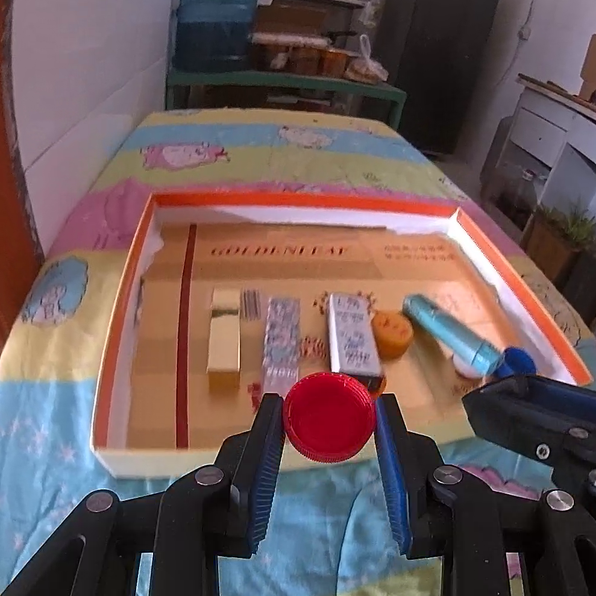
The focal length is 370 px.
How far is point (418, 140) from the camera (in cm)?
223.1
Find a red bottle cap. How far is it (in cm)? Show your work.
Location: (330, 410)
Edge pixels: (329, 372), (329, 462)
Apparent size = 462 - 372 = 90 px
Actual size ≈ 3.0 cm
Distance from the camera = focal length × actual size / apparent size = 370 × 3.0 / 90 = 12.3 cm
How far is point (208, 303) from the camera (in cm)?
23.4
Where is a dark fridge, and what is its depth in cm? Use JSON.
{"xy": [427, 10], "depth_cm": 160.1}
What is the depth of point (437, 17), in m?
1.638
